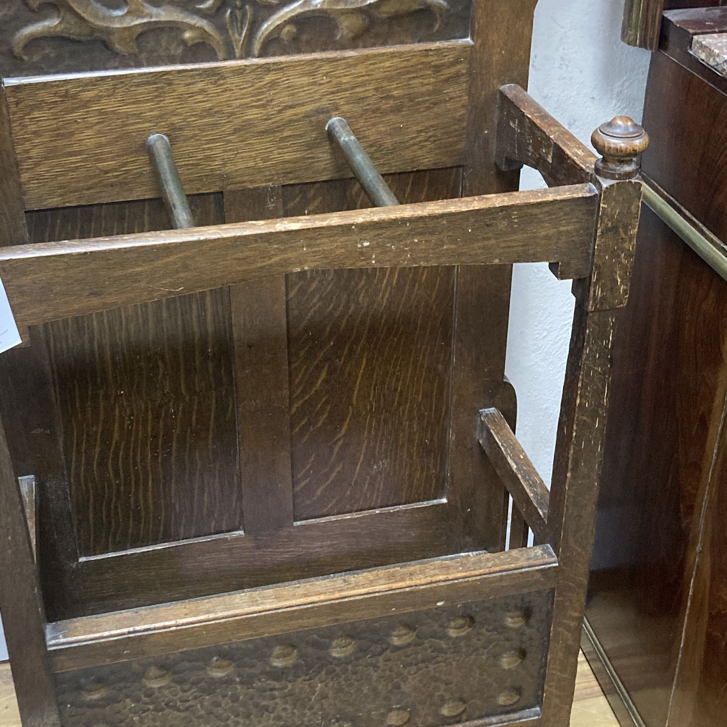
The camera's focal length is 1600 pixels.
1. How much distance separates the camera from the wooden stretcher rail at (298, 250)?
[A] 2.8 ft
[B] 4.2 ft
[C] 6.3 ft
[B] 4.2 ft
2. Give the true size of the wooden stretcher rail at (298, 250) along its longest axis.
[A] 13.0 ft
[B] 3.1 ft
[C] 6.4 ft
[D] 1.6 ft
[D] 1.6 ft
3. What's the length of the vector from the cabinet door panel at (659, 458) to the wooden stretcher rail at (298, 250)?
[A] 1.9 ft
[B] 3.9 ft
[A] 1.9 ft
